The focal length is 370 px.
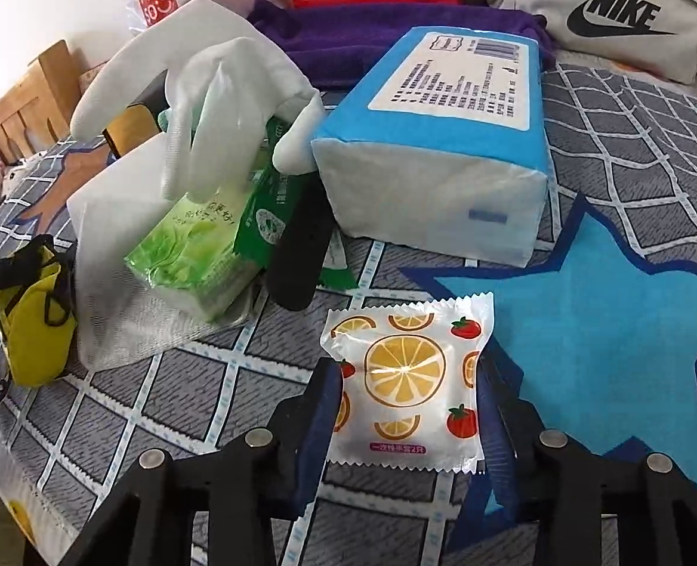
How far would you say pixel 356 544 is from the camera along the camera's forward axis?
9.4cm

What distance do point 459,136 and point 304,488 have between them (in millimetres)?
117

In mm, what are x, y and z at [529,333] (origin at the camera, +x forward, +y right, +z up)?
(124, 66, -19)

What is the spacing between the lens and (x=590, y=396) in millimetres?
103

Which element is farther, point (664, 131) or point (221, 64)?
point (664, 131)

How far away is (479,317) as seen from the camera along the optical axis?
4.79 inches

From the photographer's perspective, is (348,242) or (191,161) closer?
(191,161)

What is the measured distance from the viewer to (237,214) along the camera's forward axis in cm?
15.4

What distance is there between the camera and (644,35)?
24.4 cm

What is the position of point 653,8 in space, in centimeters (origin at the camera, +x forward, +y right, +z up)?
(21.4, 32.8, 31.9)

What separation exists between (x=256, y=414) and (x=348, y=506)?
0.047 meters

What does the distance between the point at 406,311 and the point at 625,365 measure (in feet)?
0.284

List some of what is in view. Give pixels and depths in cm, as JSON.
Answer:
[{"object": "Nike bag", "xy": [608, 0], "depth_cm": 23.8}, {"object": "blue tissue block", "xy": [447, 138], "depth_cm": 11.7}, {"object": "green tissue pack", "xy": [190, 251], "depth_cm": 14.5}]

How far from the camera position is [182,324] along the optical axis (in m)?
0.155

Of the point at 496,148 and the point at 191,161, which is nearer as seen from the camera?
the point at 496,148

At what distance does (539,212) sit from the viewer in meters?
0.118

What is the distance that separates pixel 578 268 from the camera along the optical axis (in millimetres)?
136

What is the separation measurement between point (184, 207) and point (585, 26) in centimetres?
43.8
